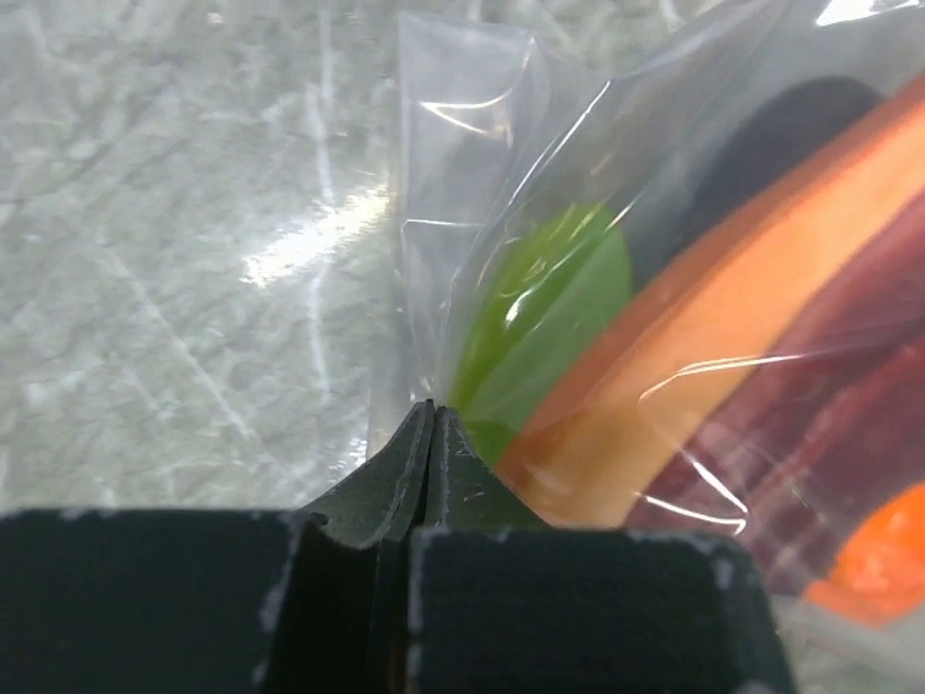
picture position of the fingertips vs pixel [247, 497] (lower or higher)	higher
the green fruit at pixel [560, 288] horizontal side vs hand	right
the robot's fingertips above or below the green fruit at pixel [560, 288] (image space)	below
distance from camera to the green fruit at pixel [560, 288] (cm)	19.7
